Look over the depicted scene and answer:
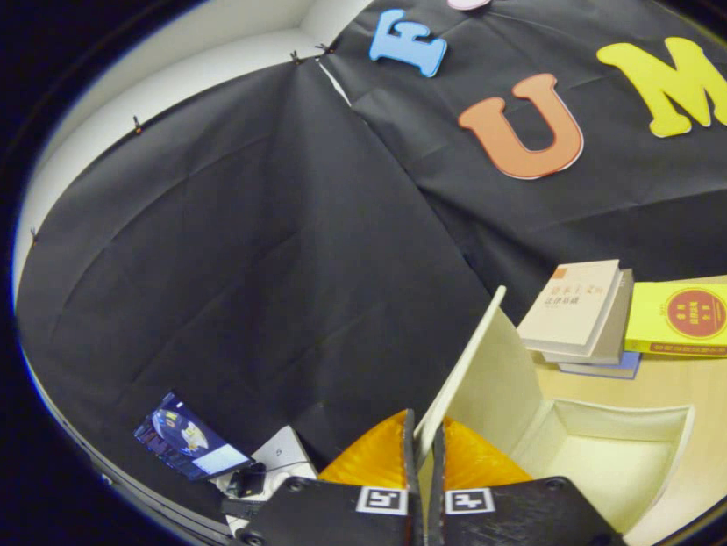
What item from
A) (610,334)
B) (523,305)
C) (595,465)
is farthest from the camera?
(523,305)

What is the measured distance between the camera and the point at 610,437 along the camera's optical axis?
214mm

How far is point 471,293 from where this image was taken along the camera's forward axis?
3.129ft

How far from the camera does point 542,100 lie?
477 mm

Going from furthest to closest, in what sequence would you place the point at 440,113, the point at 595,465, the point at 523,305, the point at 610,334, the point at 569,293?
the point at 523,305 > the point at 440,113 > the point at 569,293 > the point at 610,334 > the point at 595,465

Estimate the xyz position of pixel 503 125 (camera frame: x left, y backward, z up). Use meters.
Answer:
(-0.353, -0.610, 0.483)

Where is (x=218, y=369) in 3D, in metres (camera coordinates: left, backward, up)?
(0.502, -0.793, -0.341)

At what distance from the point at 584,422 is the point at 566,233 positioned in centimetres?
61.7

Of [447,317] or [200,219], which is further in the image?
[447,317]

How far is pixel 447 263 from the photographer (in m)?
0.948

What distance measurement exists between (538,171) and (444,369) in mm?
800

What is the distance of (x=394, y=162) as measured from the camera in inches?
37.39

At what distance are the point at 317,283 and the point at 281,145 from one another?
22.38 inches

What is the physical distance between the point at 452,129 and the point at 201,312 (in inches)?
39.89

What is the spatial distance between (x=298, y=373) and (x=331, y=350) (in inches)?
5.64

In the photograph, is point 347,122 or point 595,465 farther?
point 347,122

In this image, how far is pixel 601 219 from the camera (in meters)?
0.532

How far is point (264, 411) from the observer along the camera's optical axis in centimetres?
81.7

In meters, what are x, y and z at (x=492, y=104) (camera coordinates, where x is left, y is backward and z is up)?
(-0.316, -0.593, 0.555)

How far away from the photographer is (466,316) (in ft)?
3.100

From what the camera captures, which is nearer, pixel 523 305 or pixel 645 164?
pixel 645 164

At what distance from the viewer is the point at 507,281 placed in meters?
0.909

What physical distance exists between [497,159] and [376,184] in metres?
0.410
